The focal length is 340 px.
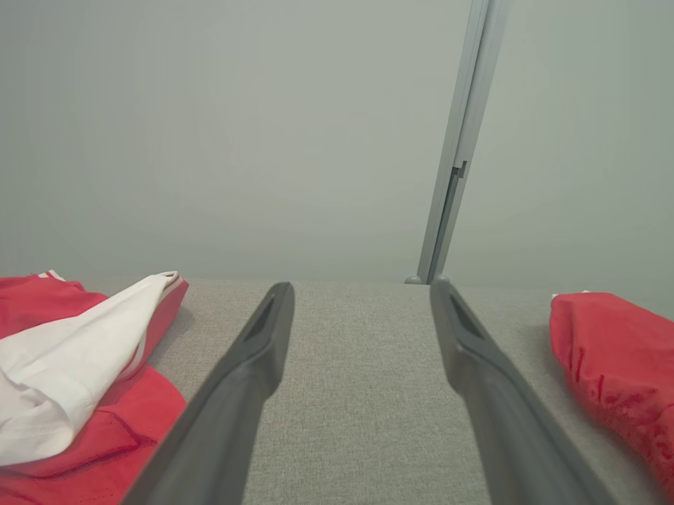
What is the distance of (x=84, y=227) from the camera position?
65.7cm

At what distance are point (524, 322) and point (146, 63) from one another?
66.9 cm

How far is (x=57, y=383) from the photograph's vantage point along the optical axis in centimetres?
20.2

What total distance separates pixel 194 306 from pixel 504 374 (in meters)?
0.340

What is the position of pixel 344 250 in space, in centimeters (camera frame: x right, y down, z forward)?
(1.6, -0.3, 71.7)

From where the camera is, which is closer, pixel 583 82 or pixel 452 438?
pixel 452 438

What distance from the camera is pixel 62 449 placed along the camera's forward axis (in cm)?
18.6

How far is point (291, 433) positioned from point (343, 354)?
0.089 metres

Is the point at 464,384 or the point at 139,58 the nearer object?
the point at 464,384

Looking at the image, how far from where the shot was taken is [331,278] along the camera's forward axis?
2.400 feet

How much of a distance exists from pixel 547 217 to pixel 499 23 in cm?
40.0

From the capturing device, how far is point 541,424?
56mm

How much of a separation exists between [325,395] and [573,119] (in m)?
0.732

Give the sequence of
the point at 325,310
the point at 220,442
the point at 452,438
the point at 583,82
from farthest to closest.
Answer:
the point at 583,82 → the point at 325,310 → the point at 452,438 → the point at 220,442

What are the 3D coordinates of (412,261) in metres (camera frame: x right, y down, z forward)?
(0.165, 0.020, 0.741)

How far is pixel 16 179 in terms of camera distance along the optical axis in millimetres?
617

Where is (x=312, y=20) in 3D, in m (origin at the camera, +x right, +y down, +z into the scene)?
(-0.038, -0.371, 0.565)

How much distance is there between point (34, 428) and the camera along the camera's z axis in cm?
18.5

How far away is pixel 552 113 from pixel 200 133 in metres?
0.660

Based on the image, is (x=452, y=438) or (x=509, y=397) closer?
(x=509, y=397)

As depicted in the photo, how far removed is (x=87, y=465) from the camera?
192mm

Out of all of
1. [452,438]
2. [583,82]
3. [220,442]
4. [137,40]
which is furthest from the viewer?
[583,82]

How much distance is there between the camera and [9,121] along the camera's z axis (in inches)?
22.93
